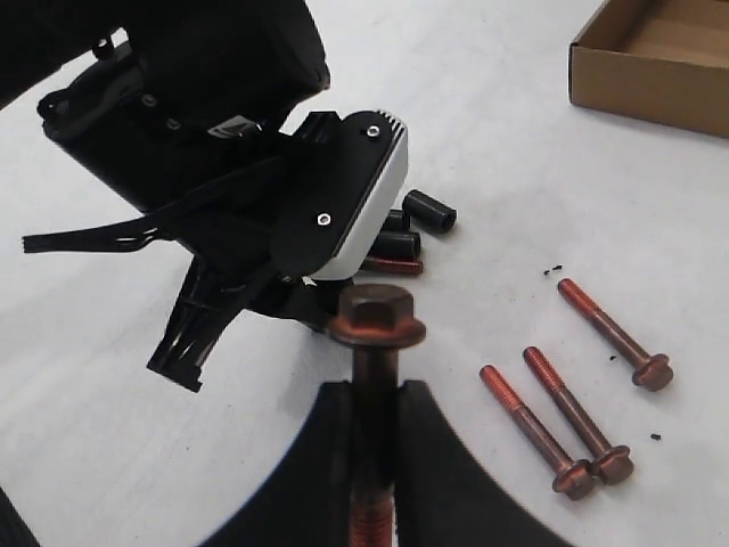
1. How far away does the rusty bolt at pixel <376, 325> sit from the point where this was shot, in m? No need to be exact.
0.11
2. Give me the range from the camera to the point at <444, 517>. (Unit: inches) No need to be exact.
3
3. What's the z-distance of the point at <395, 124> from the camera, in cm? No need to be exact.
22
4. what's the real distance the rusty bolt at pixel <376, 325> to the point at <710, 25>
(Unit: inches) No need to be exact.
16
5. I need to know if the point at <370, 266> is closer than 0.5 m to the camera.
Yes.
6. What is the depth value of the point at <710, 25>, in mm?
402
